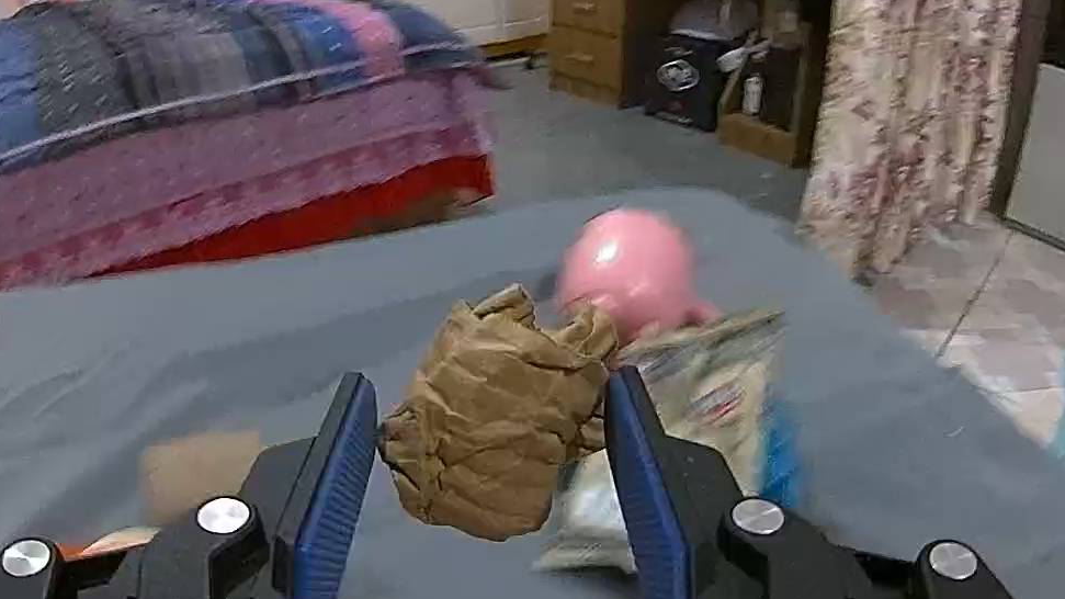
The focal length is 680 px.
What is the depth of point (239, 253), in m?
1.19
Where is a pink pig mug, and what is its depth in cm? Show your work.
Location: (630, 260)
Endpoints: (556, 292), (692, 258)
Apparent size = √((692 − 556)² + (292 − 258)²) = 140 px
Actual size ≈ 8.3 cm
Depth = focal length × actual size ÷ apparent size = 680 × 8.3 ÷ 140 = 40.3 cm
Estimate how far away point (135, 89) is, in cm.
102.1
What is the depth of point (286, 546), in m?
0.07
